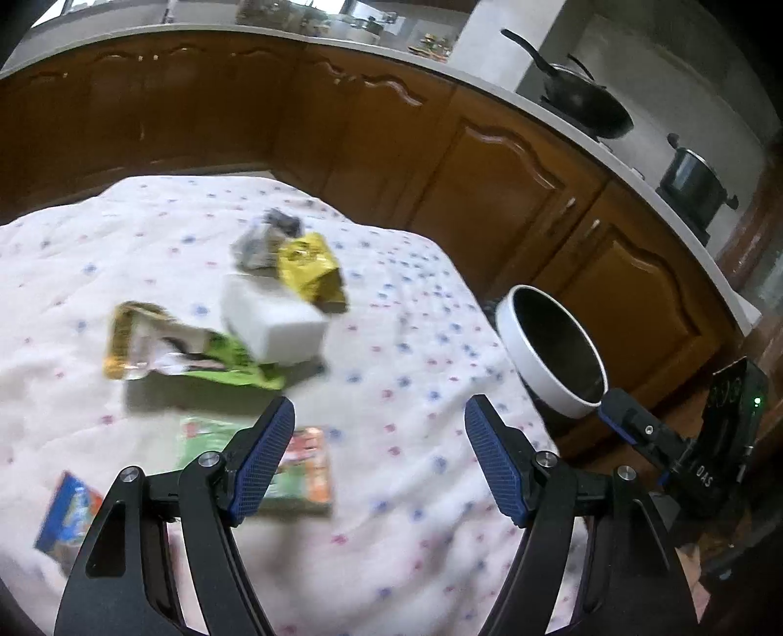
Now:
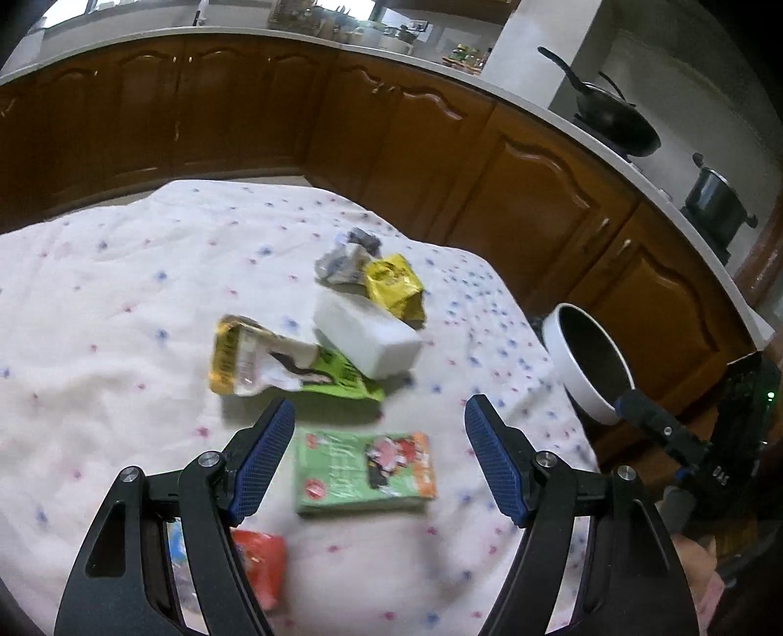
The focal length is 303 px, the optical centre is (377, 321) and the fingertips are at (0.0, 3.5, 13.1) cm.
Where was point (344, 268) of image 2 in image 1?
[258, 251]
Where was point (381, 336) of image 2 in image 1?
[270, 317]
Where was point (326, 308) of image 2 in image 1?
[227, 292]
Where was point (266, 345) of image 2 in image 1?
[158, 329]
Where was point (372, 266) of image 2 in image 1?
[287, 247]
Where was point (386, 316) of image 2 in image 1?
[290, 297]
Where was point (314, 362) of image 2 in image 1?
[206, 347]
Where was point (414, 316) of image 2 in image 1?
[333, 298]
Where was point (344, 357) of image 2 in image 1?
[236, 342]
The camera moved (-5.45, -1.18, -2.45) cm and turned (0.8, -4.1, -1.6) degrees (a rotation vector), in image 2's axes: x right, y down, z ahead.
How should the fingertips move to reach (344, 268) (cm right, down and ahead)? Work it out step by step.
In image 1: (258, 251)
Lens distortion: too large to triangulate
Depth by eye ≈ 27.5 cm
Right of the camera = (x - centre x) * depth / focal length = (344 - 377) * 27.5 / 303 = -3.0 cm
Down from the camera = (y - centre y) * depth / focal length = (268 - 321) * 27.5 / 303 = -4.8 cm
Offset = (right, down, depth) - fingertips = (-3.0, -4.8, 27.5) - (0.0, 3.5, 13.1) = (-3.0, -8.3, 14.4) cm
Would closing now pinch that exact spot? no
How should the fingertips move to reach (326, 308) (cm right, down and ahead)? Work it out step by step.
In image 1: (227, 292)
Lens distortion: too large to triangulate
Depth by eye ≈ 23.3 cm
Right of the camera = (x - centre x) * depth / focal length = (326 - 377) * 23.3 / 303 = -3.9 cm
Down from the camera = (y - centre y) * depth / focal length = (308 - 321) * 23.3 / 303 = -1.0 cm
Offset = (right, down, depth) - fingertips = (-3.9, -1.0, 23.3) - (0.0, 3.5, 13.1) = (-3.9, -4.5, 10.2) cm
Would closing now pinch that exact spot? no
